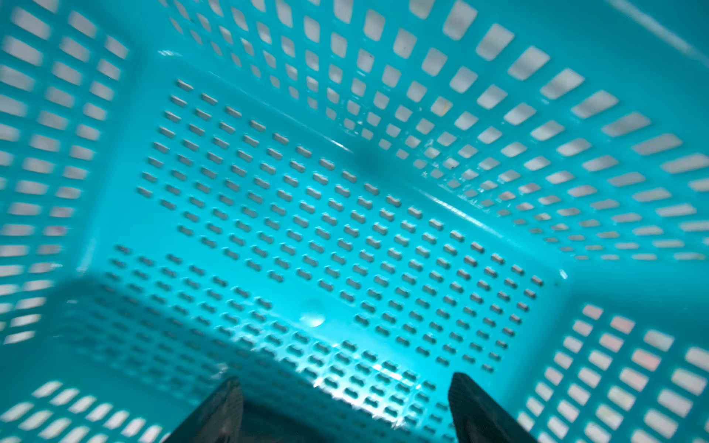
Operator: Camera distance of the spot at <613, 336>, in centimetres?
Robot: The spot at <613, 336> sits about 13.6 cm away.
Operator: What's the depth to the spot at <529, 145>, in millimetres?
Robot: I'd estimate 93 mm.
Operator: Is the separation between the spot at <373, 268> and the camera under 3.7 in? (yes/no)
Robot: No
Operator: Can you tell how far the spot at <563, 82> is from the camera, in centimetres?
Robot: That's 7.5 cm.
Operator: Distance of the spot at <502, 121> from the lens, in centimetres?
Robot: 9.1 cm or so.
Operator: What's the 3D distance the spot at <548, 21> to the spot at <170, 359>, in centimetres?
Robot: Roughly 22.8 cm.
